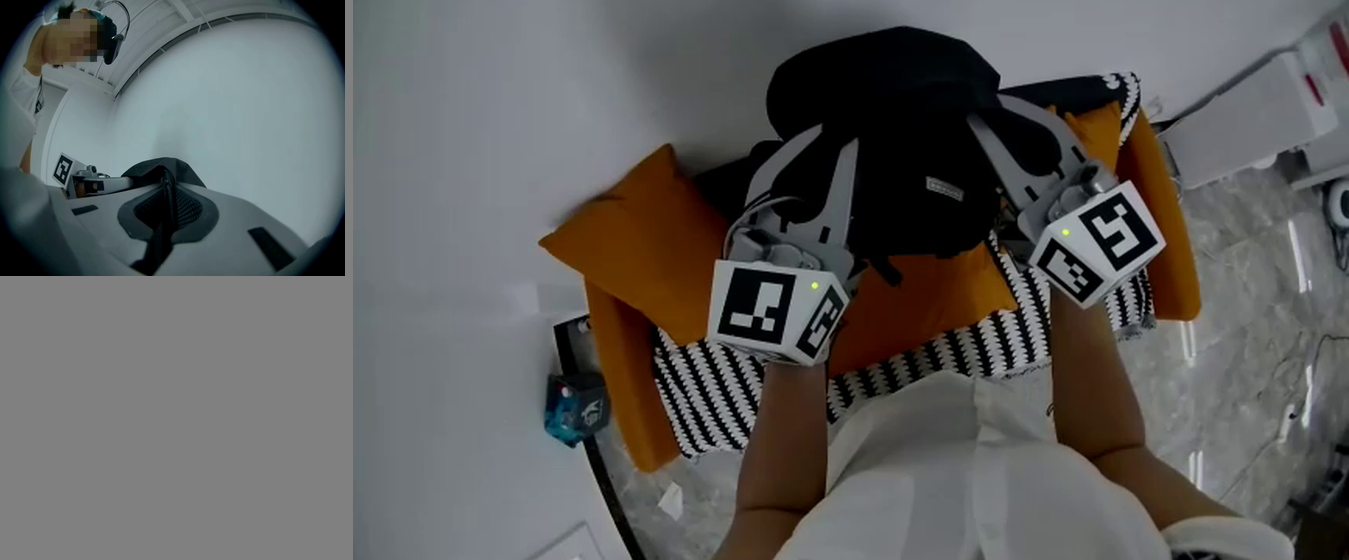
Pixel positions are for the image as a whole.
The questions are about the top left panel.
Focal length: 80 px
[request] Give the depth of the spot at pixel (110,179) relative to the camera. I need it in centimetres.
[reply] 11.9 centimetres
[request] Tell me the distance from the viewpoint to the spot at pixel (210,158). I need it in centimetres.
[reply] 29.1 centimetres
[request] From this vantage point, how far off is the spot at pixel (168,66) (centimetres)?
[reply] 67.0 centimetres
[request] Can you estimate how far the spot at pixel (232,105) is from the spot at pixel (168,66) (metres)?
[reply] 0.769 metres
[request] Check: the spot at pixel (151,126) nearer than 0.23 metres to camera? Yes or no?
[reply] no
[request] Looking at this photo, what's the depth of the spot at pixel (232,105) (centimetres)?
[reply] 27.6 centimetres
